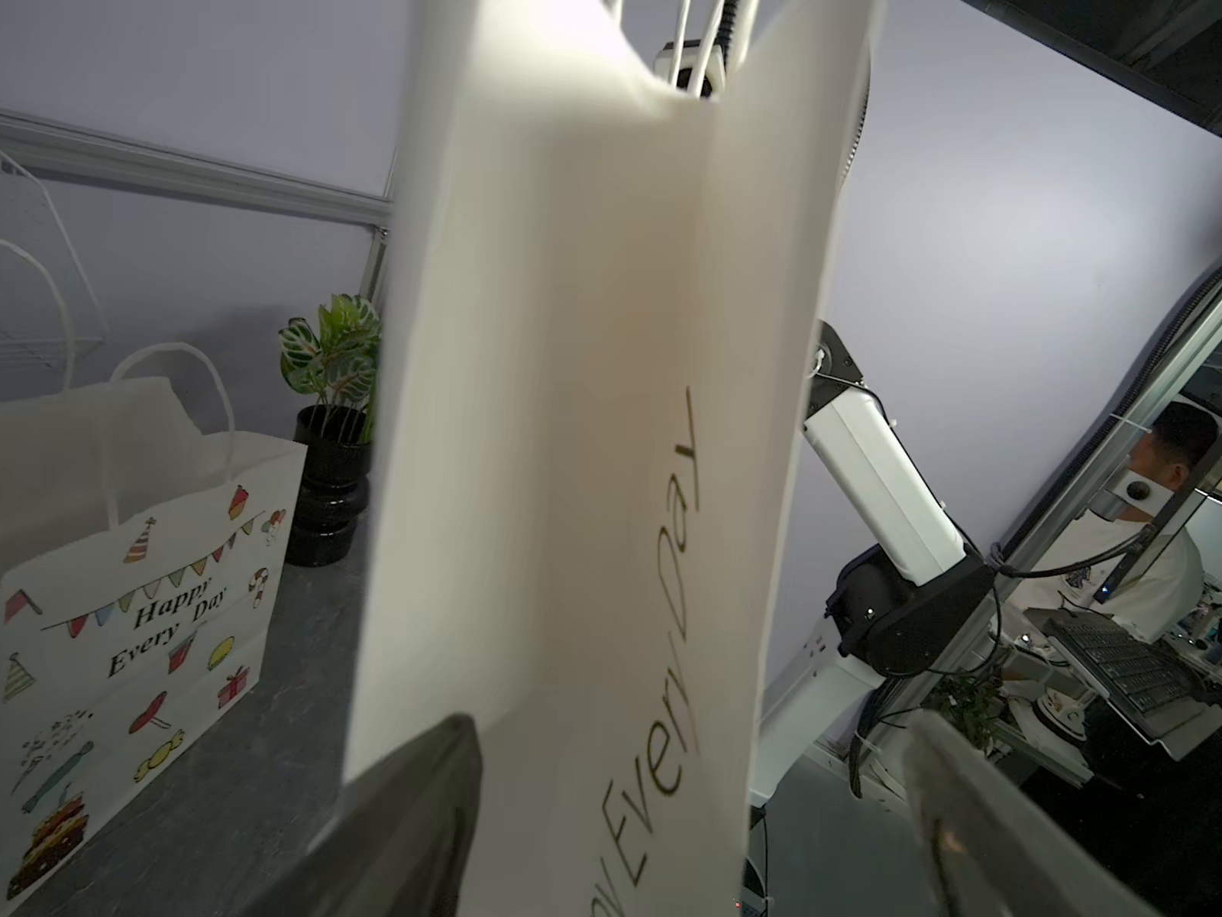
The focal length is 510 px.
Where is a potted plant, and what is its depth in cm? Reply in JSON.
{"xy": [331, 361], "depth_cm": 60.6}
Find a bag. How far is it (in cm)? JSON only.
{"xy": [107, 613], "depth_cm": 32.1}
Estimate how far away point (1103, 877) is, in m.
0.062
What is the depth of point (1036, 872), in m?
0.063
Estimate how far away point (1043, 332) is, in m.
0.661
